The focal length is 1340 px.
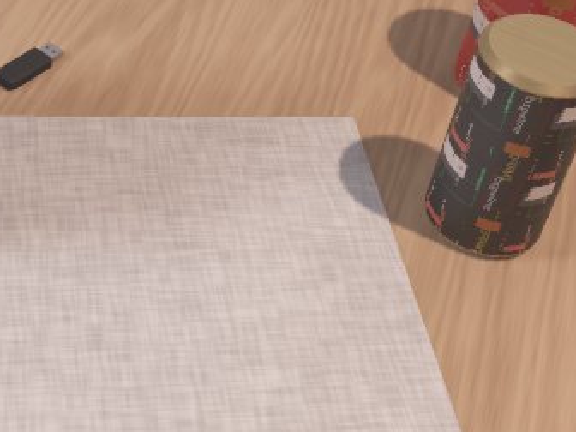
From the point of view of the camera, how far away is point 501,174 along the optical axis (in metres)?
0.703

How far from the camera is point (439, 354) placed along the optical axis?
693 millimetres

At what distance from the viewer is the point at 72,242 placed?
700 mm

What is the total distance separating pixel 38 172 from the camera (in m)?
0.733

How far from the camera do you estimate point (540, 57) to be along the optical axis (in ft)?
2.231

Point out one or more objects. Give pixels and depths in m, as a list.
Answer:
- plug (28, 66): 0.785 m
- can (515, 132): 0.684 m

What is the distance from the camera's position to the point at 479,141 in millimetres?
699
